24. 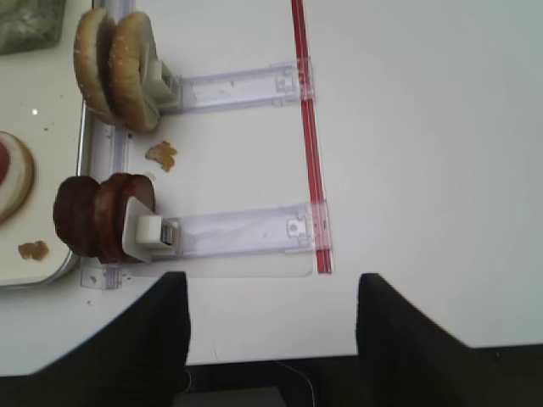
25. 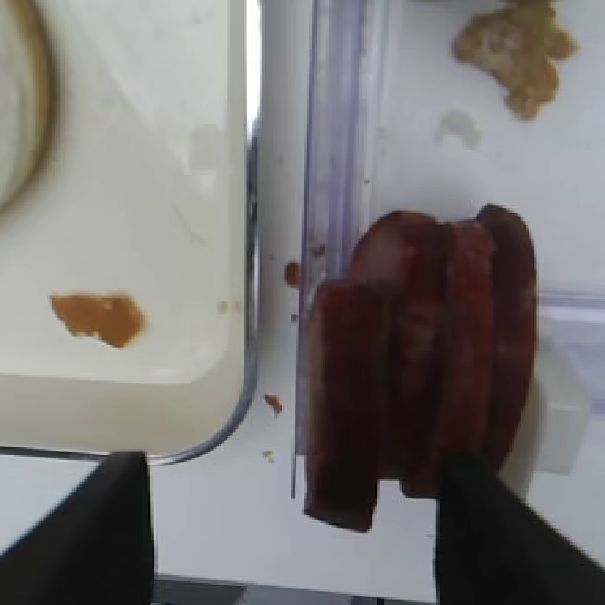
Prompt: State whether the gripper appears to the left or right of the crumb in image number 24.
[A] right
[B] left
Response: [A] right

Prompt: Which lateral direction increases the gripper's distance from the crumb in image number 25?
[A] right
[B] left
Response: [B] left

